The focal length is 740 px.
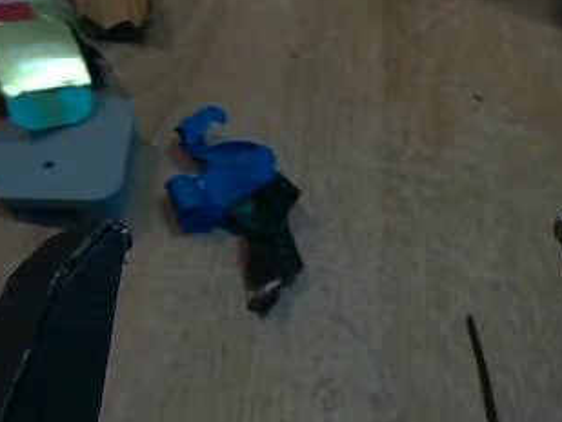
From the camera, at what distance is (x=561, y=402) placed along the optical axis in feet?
0.753

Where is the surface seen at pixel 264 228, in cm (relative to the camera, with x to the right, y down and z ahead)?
(-0.5, 0.5, 23.6)

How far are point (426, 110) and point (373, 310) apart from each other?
4.27 inches

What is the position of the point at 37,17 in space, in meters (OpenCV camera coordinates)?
(-0.082, -0.065, 0.243)

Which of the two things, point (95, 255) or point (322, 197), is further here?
point (322, 197)

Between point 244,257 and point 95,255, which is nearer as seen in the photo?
point 95,255

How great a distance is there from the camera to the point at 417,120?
0.988 feet

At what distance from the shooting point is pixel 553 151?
312mm

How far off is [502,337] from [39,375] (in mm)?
190

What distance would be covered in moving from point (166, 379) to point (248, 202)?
0.063 m

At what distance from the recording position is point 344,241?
0.249 m

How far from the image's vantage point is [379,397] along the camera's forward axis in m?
0.215

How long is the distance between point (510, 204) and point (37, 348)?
0.235 meters

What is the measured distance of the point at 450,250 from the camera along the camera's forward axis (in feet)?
0.850

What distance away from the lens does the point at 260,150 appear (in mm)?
245

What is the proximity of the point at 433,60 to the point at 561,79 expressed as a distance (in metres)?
0.068

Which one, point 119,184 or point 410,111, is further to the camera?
point 410,111

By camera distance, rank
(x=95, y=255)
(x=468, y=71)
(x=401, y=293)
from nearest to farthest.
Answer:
(x=95, y=255), (x=401, y=293), (x=468, y=71)

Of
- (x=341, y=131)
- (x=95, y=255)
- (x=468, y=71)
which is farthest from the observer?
(x=468, y=71)

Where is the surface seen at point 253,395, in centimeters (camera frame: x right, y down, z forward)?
(-0.7, 5.0, 20.5)

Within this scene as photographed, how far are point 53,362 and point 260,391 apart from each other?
13.0 cm

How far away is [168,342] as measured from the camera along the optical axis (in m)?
0.209

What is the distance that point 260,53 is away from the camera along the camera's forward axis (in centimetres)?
30.5
